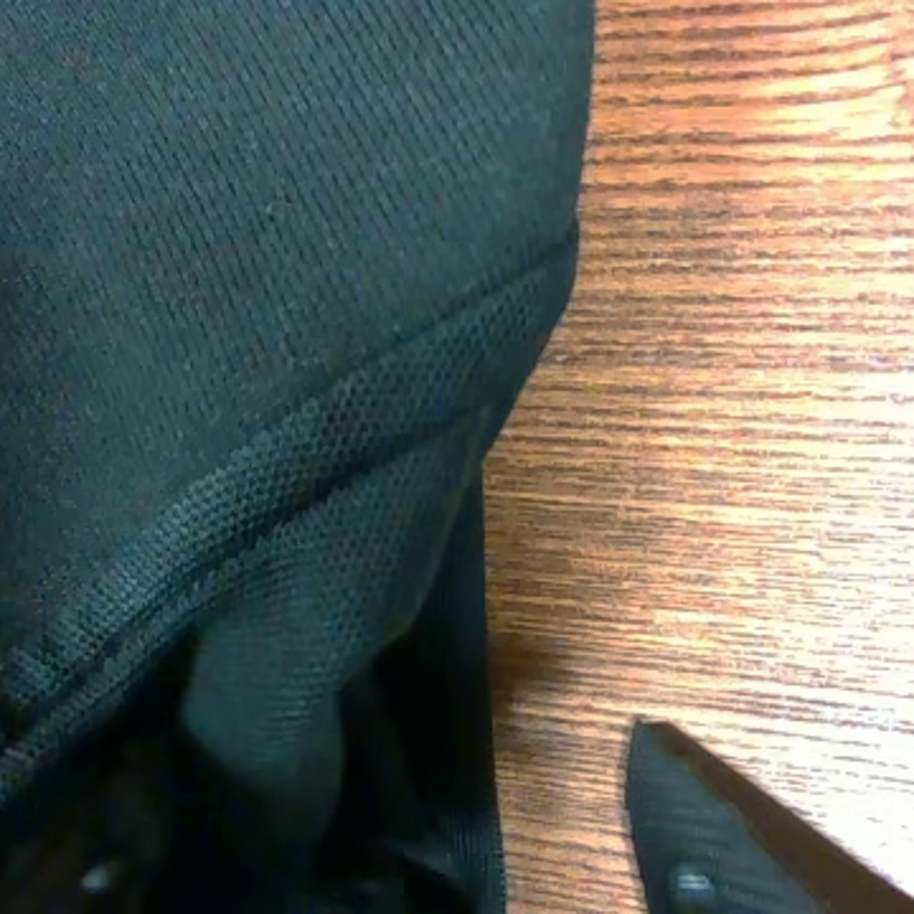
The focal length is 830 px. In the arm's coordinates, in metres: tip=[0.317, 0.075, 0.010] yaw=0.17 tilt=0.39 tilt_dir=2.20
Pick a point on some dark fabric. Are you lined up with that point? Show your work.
Dark fabric: at (67, 344)
Spot straight below the gripper: (416, 706)
Gap right in the picture ~ -0.044 m
Gap up in the picture ~ 0.047 m
Picture right, in the arm's axes = (cos(yaw), sin(yaw)) = (cos(0.17), sin(0.17)) = (0.986, 0.169)
Picture up, in the arm's axes = (-sin(yaw), cos(yaw)) = (-0.169, 0.986)
Move = gap right * picture right + gap up * picture up = -0.044 * (0.986, 0.169) + 0.047 * (-0.169, 0.986) = (-0.051, 0.039) m
Goal = tip + move = (0.317, 0.075) + (-0.051, 0.039) = (0.266, 0.114) m
Length of the move = sqrt((-0.051)**2 + 0.039**2) = 0.064 m
Lined up (within 0.02 m)? 0.064 >= 0.02, so no
